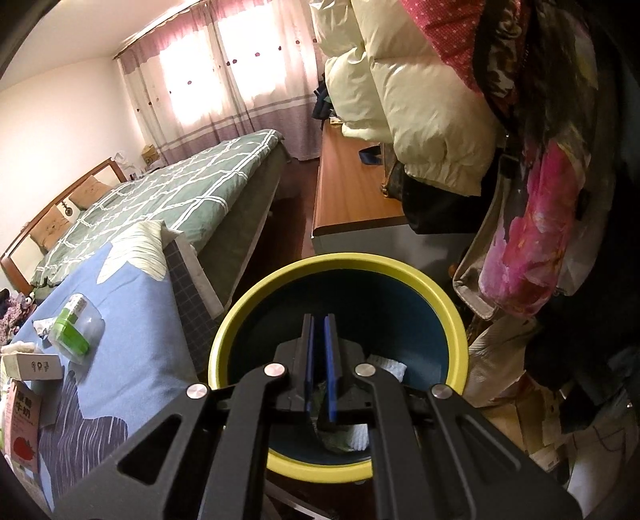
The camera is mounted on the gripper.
Which of the two, pixel (255, 376) or pixel (137, 374), is further from the camera? Pixel (137, 374).
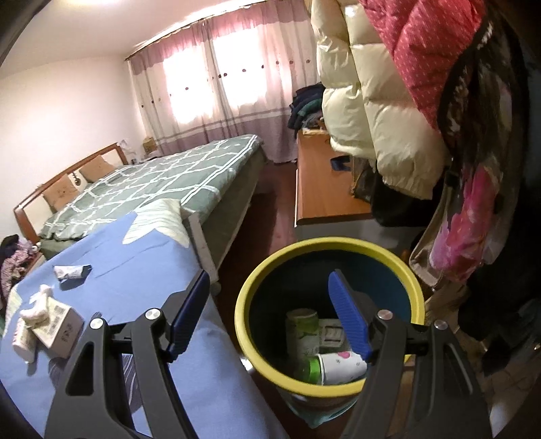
Which of the two, pixel (335, 93) or pixel (260, 155), is further from the camera? Pixel (260, 155).
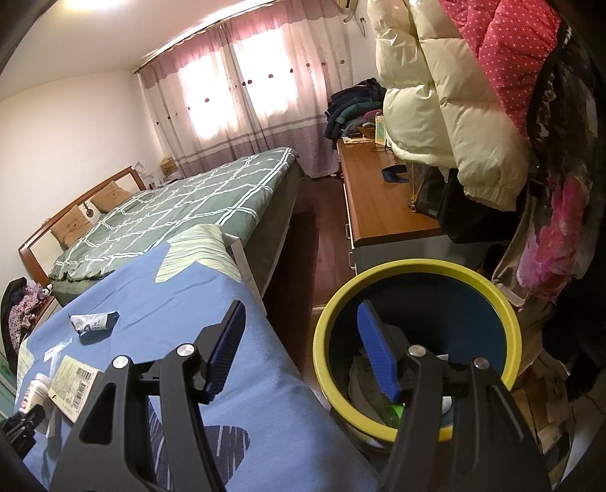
Which of the two, pixel (165, 273) or pixel (307, 139), is further from the camera? Pixel (307, 139).
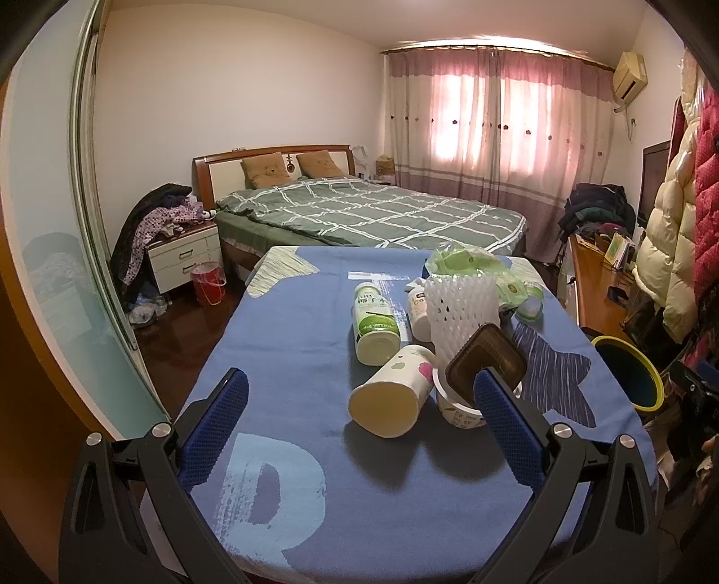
Which of the two, pixel (588, 325) or pixel (581, 347), is further from the camera? Pixel (588, 325).
